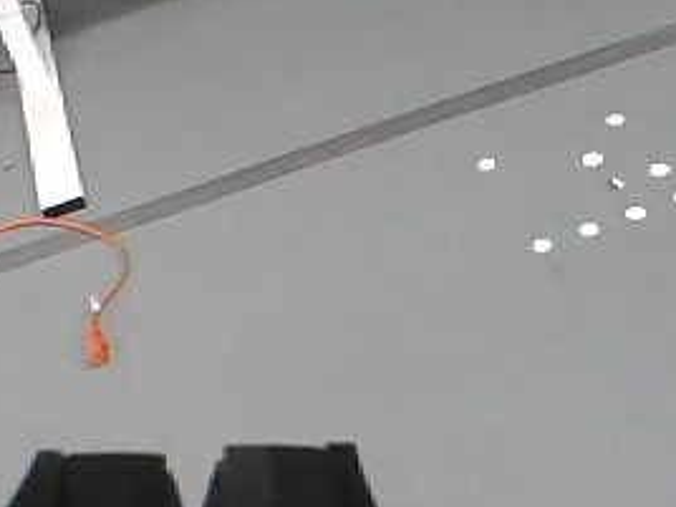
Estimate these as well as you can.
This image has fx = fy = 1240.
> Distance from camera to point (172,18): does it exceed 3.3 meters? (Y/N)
N
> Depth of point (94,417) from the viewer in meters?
1.38
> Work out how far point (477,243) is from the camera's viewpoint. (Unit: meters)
1.46
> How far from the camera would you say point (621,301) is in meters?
1.35
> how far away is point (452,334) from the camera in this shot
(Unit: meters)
1.36
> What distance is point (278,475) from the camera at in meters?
0.14
